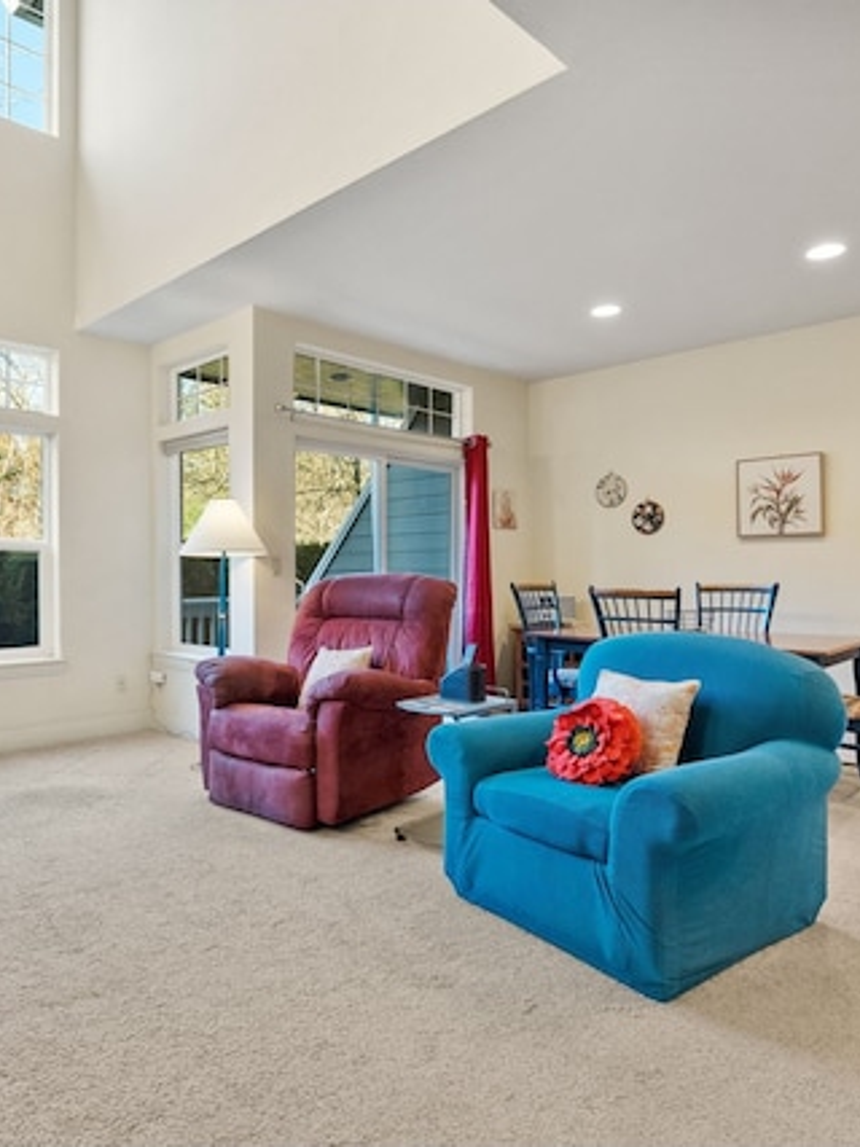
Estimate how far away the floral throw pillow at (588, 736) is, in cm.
236.9
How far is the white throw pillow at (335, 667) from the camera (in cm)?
366.2
